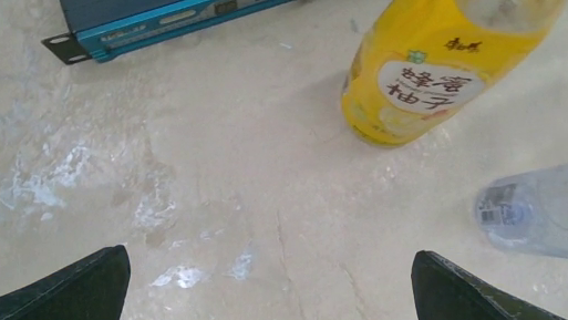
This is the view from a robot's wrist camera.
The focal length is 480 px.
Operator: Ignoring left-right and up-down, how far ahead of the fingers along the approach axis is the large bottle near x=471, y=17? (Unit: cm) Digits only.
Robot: 8.3
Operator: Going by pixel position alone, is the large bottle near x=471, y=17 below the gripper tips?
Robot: no
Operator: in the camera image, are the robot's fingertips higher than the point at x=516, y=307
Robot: yes
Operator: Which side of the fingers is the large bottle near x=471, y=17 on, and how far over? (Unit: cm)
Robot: 7.4 right
